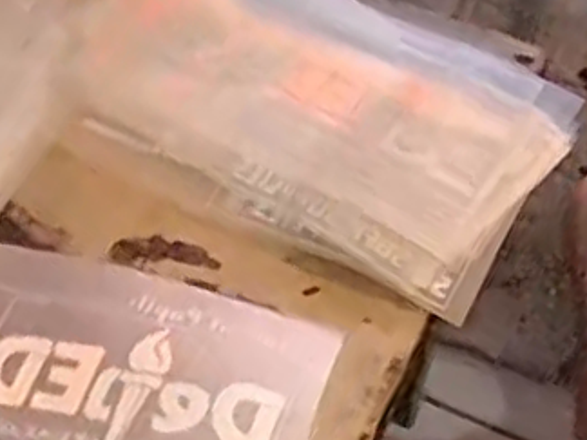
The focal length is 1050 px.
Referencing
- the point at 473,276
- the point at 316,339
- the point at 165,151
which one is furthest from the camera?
the point at 165,151

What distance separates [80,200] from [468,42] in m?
0.227

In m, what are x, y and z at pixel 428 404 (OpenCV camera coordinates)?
(0.115, 0.157, 0.893)

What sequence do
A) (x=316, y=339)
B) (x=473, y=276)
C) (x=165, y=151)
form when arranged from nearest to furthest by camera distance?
(x=316, y=339) < (x=473, y=276) < (x=165, y=151)

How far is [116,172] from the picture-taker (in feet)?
1.774

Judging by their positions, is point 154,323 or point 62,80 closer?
point 154,323

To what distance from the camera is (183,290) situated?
0.458 m

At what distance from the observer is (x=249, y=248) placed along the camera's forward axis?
0.505 meters

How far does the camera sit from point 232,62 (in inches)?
22.50

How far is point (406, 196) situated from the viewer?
1.670 ft

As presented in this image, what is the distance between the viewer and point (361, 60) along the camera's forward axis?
0.565m

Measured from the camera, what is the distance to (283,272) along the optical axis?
498mm

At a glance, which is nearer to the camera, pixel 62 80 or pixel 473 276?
pixel 473 276

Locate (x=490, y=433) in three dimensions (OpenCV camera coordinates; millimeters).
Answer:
(165, 180, 884)

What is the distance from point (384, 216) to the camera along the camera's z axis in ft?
1.645

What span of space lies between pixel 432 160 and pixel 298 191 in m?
0.069

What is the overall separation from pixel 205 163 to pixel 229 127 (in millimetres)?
24

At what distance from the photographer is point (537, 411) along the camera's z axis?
0.887m

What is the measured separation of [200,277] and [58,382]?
0.322 ft

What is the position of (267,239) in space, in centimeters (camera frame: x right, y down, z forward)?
(-1.3, 1.0, 50.6)

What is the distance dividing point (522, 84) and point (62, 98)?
24.9 centimetres

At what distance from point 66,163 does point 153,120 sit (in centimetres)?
5.0

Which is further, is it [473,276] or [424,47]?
[424,47]
